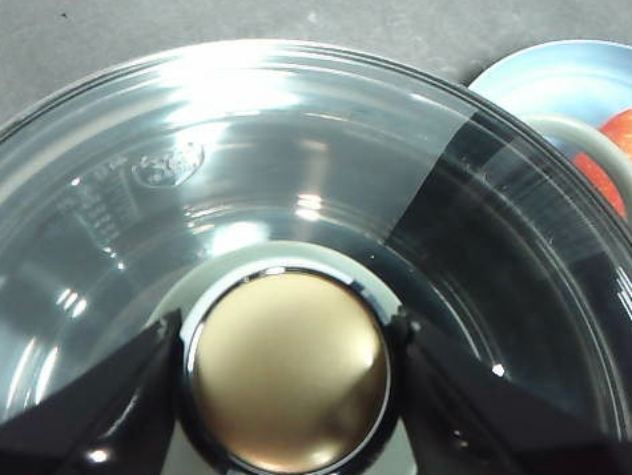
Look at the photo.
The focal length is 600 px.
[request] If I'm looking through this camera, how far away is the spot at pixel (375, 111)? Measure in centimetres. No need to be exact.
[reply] 22
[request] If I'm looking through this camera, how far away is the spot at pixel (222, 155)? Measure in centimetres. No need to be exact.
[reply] 23
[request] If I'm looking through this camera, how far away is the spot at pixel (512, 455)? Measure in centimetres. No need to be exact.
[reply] 8
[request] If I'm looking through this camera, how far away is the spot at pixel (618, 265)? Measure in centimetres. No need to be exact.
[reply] 20
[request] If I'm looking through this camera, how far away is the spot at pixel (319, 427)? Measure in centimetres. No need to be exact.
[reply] 11
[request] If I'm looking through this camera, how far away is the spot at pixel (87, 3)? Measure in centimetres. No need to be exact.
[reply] 38
